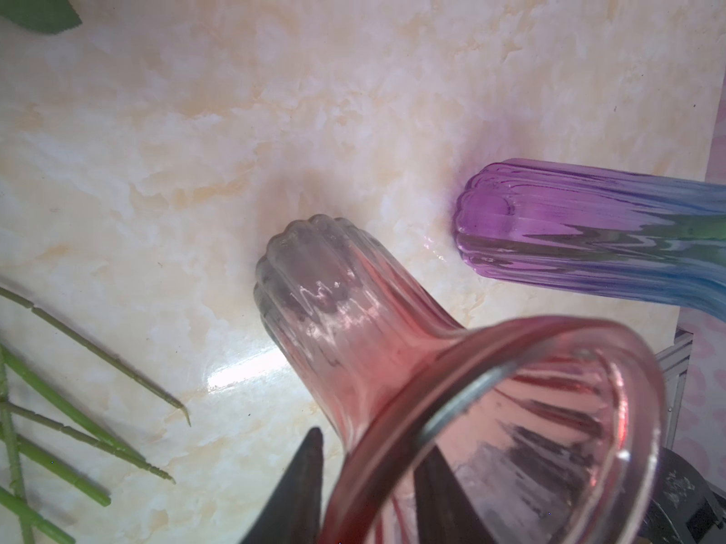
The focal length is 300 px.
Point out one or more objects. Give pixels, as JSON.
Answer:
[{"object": "empty red-and-grey vase", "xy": [343, 306]}, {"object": "blue-and-purple glass vase", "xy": [603, 236]}]

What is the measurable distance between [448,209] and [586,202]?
0.386 feet

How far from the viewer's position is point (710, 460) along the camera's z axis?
1.882 ft

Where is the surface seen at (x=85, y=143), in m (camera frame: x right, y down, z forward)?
(-0.170, -0.074, 0.189)

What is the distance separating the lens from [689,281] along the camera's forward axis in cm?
15.0

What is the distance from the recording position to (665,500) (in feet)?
1.05

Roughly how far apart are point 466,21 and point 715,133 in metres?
0.50

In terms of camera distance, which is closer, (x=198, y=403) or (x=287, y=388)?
(x=198, y=403)

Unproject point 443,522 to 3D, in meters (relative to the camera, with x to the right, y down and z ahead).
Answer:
(0.016, 0.047, 0.061)

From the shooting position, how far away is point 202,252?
226 mm

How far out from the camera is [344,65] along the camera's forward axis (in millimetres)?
232

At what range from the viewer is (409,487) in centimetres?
9.4

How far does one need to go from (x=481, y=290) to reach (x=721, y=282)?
200 millimetres

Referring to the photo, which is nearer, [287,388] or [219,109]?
[219,109]

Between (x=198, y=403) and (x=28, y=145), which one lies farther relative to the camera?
(x=198, y=403)

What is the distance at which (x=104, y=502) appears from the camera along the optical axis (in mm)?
238

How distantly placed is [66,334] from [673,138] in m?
0.67

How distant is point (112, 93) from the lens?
188mm
